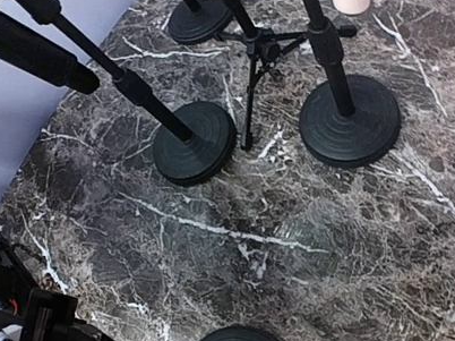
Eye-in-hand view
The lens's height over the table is 36.1 cm.
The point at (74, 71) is 19.7 cm above the table.
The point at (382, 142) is 1.6 cm above the table.
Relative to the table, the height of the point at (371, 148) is 1.6 cm.
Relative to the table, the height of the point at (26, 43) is 25.0 cm.
